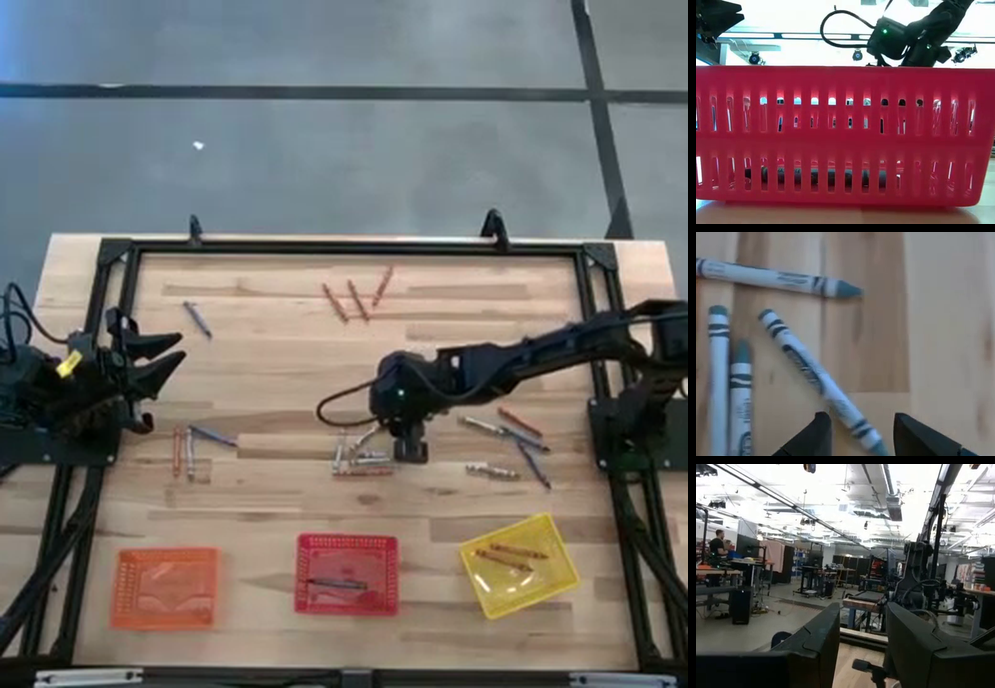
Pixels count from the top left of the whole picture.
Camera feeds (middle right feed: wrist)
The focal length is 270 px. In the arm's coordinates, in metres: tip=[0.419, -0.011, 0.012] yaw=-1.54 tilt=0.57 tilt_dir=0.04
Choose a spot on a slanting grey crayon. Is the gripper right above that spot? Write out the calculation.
Slanting grey crayon: at (819, 382)
Where the gripper would land: (864, 425)
Offset right in the picture ≈ -0.020 m
Offset up in the picture ≈ 0.020 m
Picture right, in the arm's axes = (cos(yaw), sin(yaw)) = (cos(-1.54), sin(-1.54)) = (0.031, -1.000)
Picture up, in the arm's axes = (-sin(yaw), cos(yaw)) = (1.000, 0.031)
Move = offset right * picture right + offset up * picture up = -0.020 * (0.031, -1.000) + 0.020 * (1.000, 0.031) = (0.019, 0.021) m
New position = tip + move = (0.419, -0.011) + (0.019, 0.021) = (0.438, 0.010) m
Length of the move = sqrt(0.019^2 + 0.021^2) = 0.028 m
Lined up (within 0.02 m)? 0.028 >= 0.02, so no
